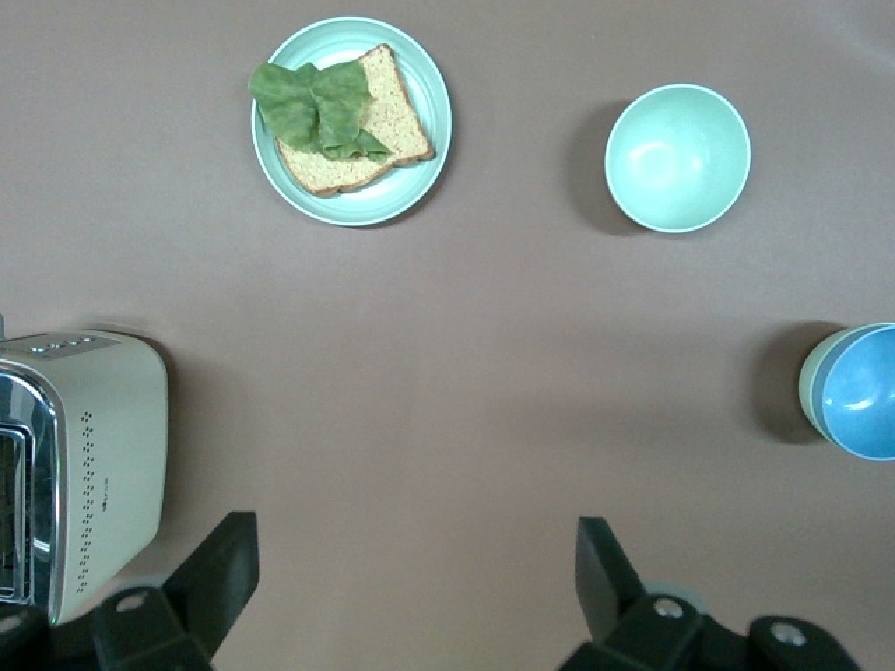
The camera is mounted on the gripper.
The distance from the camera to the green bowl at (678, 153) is fifty-four centimetres.
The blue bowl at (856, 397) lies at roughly fifty-six centimetres from the camera.
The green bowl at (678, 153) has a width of thirteen centimetres.
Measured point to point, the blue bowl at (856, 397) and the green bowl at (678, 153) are thirty-two centimetres apart.
